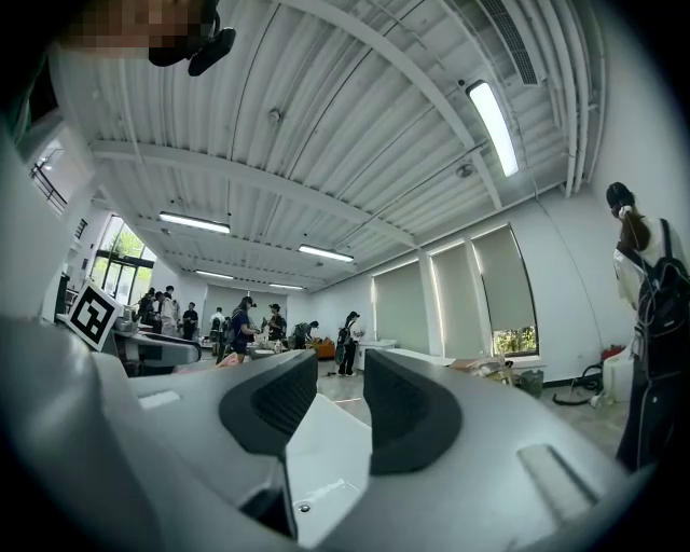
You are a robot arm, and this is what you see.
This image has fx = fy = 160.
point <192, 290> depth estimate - 4.29 meters
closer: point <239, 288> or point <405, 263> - point <405, 263>
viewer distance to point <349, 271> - 4.41 meters
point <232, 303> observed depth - 4.70 meters
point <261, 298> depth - 4.64 meters
